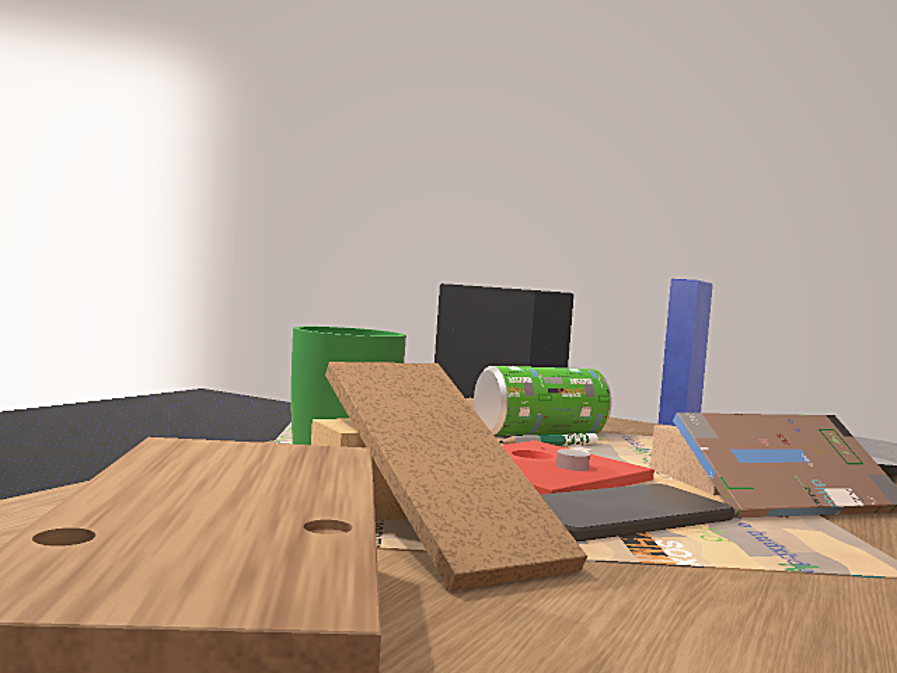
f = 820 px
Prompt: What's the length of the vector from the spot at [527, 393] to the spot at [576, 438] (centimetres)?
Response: 6.1

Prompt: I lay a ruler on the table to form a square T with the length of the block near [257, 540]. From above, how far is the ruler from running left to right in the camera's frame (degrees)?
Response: 6

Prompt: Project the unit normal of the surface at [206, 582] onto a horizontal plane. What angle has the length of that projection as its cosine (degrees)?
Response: 90

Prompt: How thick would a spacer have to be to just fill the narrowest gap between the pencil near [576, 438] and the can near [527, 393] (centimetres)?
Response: 2.0

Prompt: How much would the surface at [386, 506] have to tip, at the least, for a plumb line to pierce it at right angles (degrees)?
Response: 90

